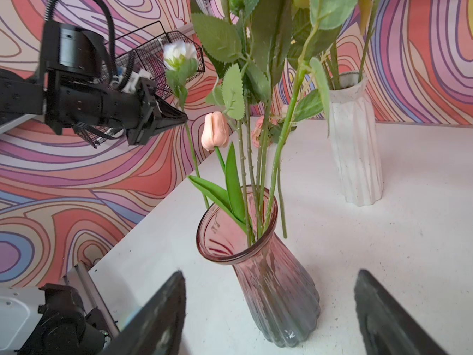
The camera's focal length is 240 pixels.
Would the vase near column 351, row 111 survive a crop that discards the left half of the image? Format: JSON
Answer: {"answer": "yes"}
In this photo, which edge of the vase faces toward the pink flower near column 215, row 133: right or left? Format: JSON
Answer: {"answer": "left"}
